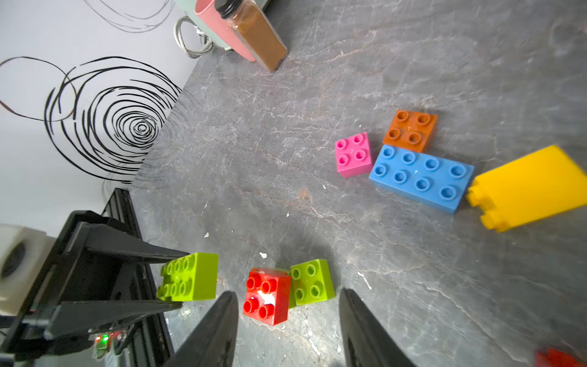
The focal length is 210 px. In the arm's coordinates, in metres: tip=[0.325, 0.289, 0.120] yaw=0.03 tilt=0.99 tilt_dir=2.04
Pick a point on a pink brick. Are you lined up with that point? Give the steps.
Pink brick: pixel (353, 150)
Where the gripper would land if lowered vertically: (355, 288)
Error right in the image ≈ 0.017 m
Error up in the image ≈ 0.113 m
Image right, in the arm's axes = (cos(yaw), sin(yaw)) = (cos(0.03), sin(0.03)) = (1.000, 0.030)
Image up, in the arm's axes = (-sin(yaw), cos(yaw)) = (-0.030, 1.000)
Move = error right × image right + error up × image up = 0.017 × (1.000, 0.030) + 0.113 × (-0.030, 1.000) = (0.014, 0.114) m
Target = tip + move = (0.325, 0.289) + (0.014, 0.114) = (0.339, 0.403) m
Length of the move = √(0.014² + 0.114²) = 0.115 m
Lined up (within 0.02 m)? 0.115 ≥ 0.02, so no
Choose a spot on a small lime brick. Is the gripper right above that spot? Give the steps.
Small lime brick: pixel (312, 288)
Where the gripper would land if lowered vertically: (355, 288)
Error right in the image ≈ -0.031 m
Error up in the image ≈ 0.000 m
Image right, in the arm's axes = (cos(yaw), sin(yaw)) = (cos(0.03), sin(0.03)) = (1.000, 0.030)
Image up, in the arm's axes = (-sin(yaw), cos(yaw)) = (-0.030, 1.000)
Move = error right × image right + error up × image up = -0.031 × (1.000, 0.030) + 0.000 × (-0.030, 1.000) = (-0.031, -0.001) m
Target = tip + move = (0.325, 0.289) + (-0.031, -0.001) = (0.294, 0.288) m
Length of the move = √((-0.031)² + (-0.001)²) = 0.031 m
Lined up (within 0.02 m)? 0.031 ≥ 0.02, so no
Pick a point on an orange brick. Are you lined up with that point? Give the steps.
Orange brick: pixel (410, 131)
Where the gripper would land if lowered vertically: (355, 288)
Error right in the image ≈ 0.065 m
Error up in the image ≈ 0.114 m
Image right, in the arm's axes = (cos(yaw), sin(yaw)) = (cos(0.03), sin(0.03)) = (1.000, 0.030)
Image up, in the arm's axes = (-sin(yaw), cos(yaw)) = (-0.030, 1.000)
Move = error right × image right + error up × image up = 0.065 × (1.000, 0.030) + 0.114 × (-0.030, 1.000) = (0.062, 0.116) m
Target = tip + move = (0.325, 0.289) + (0.062, 0.116) = (0.387, 0.405) m
Length of the move = √(0.062² + 0.116²) = 0.132 m
Lined up (within 0.02 m)? 0.132 ≥ 0.02, so no
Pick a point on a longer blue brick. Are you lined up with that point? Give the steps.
Longer blue brick: pixel (431, 179)
Where the gripper would land if lowered vertically: (355, 288)
Error right in the image ≈ 0.071 m
Error up in the image ≈ 0.073 m
Image right, in the arm's axes = (cos(yaw), sin(yaw)) = (cos(0.03), sin(0.03)) = (1.000, 0.030)
Image up, in the arm's axes = (-sin(yaw), cos(yaw)) = (-0.030, 1.000)
Move = error right × image right + error up × image up = 0.071 × (1.000, 0.030) + 0.073 × (-0.030, 1.000) = (0.069, 0.075) m
Target = tip + move = (0.325, 0.289) + (0.069, 0.075) = (0.394, 0.364) m
Length of the move = √(0.069² + 0.075²) = 0.102 m
Lined up (within 0.02 m)? 0.102 ≥ 0.02, so no
